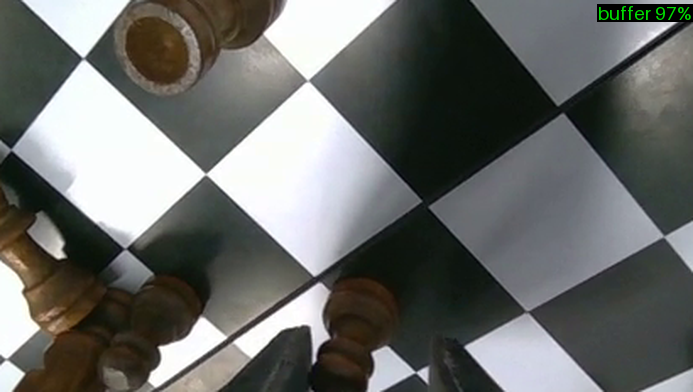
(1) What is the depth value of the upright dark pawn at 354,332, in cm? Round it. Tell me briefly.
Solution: Around 15 centimeters.
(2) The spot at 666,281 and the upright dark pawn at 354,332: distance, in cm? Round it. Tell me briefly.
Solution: Roughly 6 centimeters.
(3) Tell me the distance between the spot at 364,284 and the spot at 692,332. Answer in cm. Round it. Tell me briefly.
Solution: Around 7 centimeters.
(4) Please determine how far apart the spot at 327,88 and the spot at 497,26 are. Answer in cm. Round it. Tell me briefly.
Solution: 3 centimeters or so.
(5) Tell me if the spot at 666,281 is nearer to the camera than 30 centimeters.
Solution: Yes.
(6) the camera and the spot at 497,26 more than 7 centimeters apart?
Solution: Yes.
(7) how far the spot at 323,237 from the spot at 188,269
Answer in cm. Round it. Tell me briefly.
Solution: It comes to 4 centimeters.
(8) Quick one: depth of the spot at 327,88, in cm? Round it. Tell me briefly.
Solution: Somewhere near 14 centimeters.
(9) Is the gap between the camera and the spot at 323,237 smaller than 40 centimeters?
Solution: Yes.
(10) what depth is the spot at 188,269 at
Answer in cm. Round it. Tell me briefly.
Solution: The camera is 17 centimeters from the spot at 188,269.
